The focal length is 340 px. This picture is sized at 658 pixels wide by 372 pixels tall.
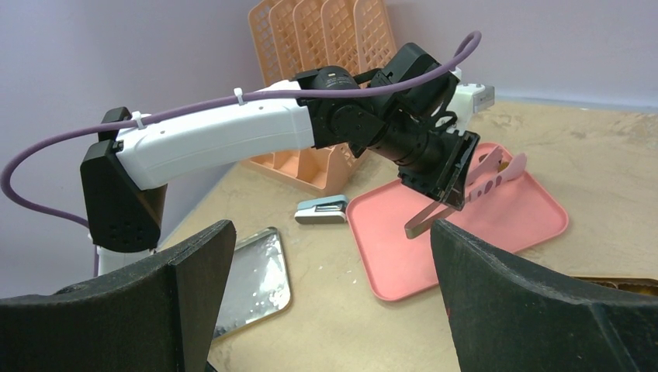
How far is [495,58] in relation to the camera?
0.657 meters

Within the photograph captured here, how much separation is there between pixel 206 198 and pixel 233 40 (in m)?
0.404

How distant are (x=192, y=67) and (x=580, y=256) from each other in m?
0.840

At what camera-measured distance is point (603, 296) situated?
0.062m

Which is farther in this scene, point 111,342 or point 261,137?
point 261,137

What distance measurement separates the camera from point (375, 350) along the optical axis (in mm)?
469

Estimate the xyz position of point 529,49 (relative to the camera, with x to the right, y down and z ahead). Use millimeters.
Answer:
(354, -261, 608)

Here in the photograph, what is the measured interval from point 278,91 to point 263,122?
3.5cm

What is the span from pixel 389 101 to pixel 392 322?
31.8 cm

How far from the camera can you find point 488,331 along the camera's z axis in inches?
3.69

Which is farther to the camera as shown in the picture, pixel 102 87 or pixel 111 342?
pixel 102 87

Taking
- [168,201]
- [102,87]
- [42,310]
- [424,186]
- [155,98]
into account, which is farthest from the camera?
[168,201]

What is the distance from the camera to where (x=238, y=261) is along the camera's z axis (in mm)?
662

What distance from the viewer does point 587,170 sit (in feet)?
1.706

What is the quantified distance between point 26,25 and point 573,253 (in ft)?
3.033

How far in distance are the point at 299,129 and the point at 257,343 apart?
383 mm

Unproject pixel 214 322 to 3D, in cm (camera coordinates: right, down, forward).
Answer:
(-4.5, 4.9, 12.6)

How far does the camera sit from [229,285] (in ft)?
2.076

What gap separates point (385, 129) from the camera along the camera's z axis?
355mm

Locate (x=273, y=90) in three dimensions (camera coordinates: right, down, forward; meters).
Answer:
(-0.060, -0.099, 0.327)

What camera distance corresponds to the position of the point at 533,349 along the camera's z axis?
0.237ft

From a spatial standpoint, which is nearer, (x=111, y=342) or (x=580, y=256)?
(x=111, y=342)

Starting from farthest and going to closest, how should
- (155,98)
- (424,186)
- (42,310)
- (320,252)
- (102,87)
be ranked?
(155,98) > (102,87) > (320,252) > (424,186) > (42,310)
